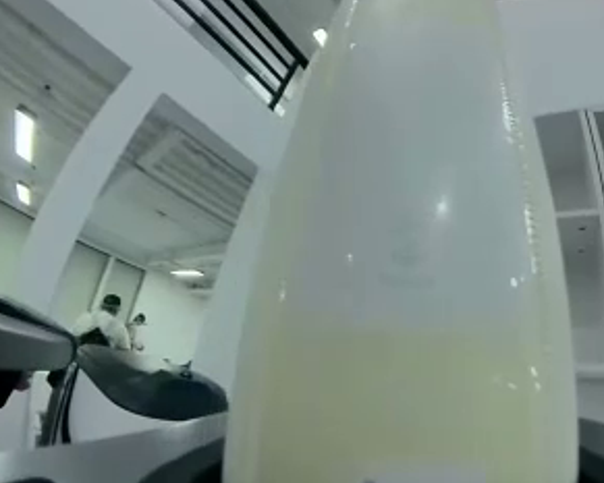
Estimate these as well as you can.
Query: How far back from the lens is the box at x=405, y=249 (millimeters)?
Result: Roughly 60 mm from the viewpoint.
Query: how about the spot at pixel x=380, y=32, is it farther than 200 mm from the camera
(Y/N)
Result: N
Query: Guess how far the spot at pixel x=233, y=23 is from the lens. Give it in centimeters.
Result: Around 235.9 cm.
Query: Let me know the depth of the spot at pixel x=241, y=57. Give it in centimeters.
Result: It's 240.2 cm away.
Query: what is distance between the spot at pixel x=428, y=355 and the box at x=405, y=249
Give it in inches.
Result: Straight line: 0.8 in.
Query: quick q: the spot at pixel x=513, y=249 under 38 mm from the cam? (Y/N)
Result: N
